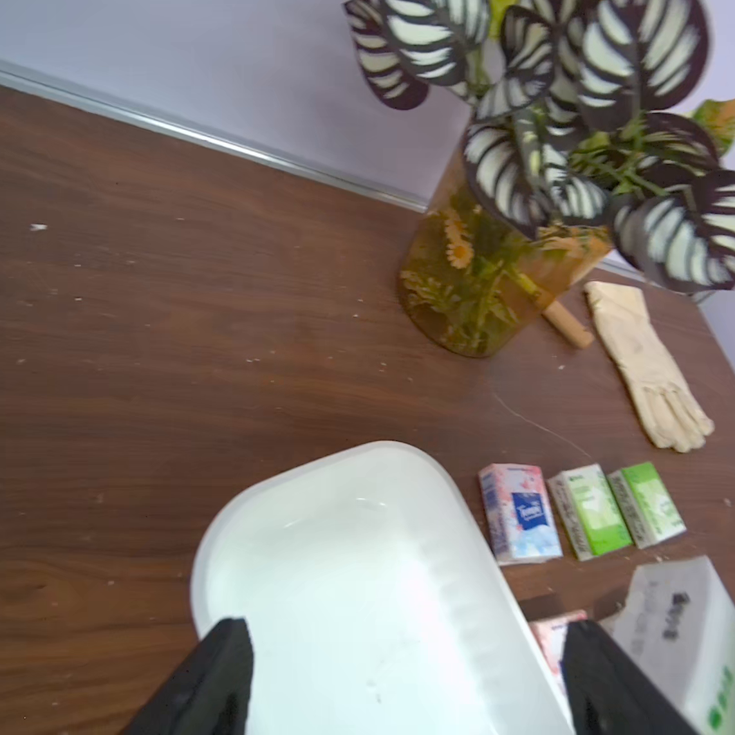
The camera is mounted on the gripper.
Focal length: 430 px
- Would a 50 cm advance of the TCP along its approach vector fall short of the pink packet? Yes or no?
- No.
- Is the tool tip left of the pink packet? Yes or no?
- Yes.
